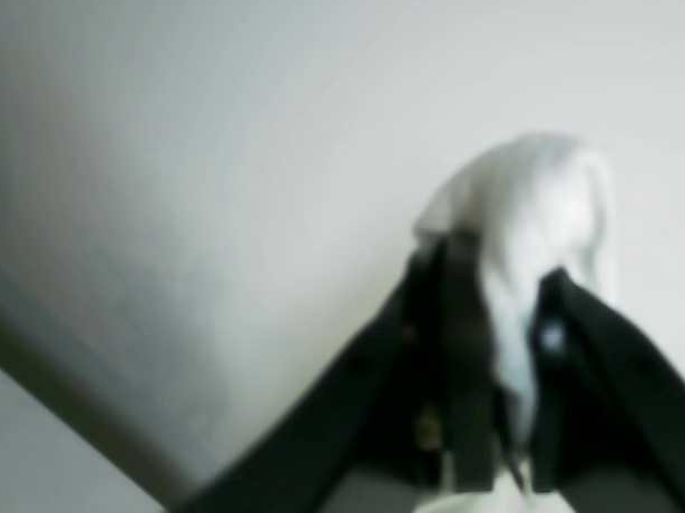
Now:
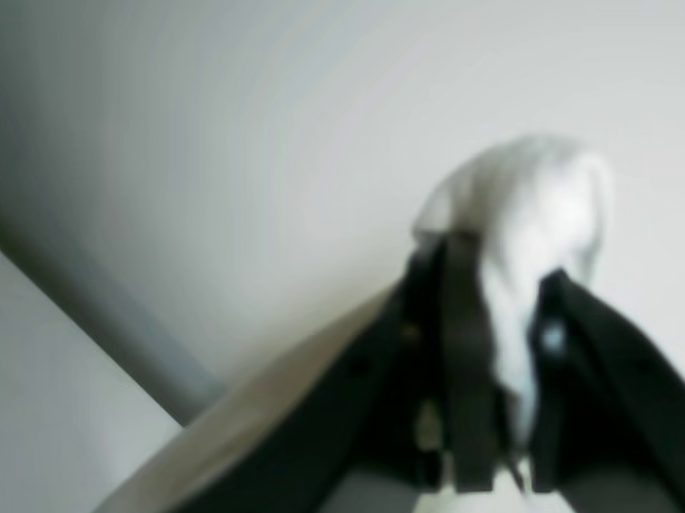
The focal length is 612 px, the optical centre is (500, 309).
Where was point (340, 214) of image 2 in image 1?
[250, 218]
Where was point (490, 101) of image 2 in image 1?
[395, 93]
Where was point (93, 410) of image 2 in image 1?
out of view
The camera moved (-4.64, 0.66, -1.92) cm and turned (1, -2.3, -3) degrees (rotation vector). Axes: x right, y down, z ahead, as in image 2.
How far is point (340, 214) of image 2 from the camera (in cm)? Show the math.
Match in image 1: (250, 218)
Lens distortion: small
Without the rotation = (250, 218) rotated by (-1, 2.3, 3) degrees = (284, 218)
Disparity in x = 284 - 340 = -56 px
Pixels from centre = 284 - 500 = -216 px
Depth = (focal length * move right - pixels from centre * move ahead) / disparity = (612 * (-4.64) - (-216) * (-1.92)) / (-56) = (-2839.68 - 414.72) / (-56) = -3254.4 / (-56) = 58.1 cm
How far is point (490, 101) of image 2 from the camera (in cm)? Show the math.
Match in image 1: (395, 93)
Lens distortion: small
Without the rotation = (395, 93) rotated by (-1, 2.3, 3) degrees = (432, 102)
Disparity in x = 432 - 490 = -58 px
Pixels from centre = 432 - 500 = -68 px
Depth = (focal length * move right - pixels from centre * move ahead) / disparity = (612 * (-4.64) - (-68) * (-1.92)) / (-58) = (-2839.68 - 130.56) / (-58) = -2970.24 / (-58) = 51.2 cm
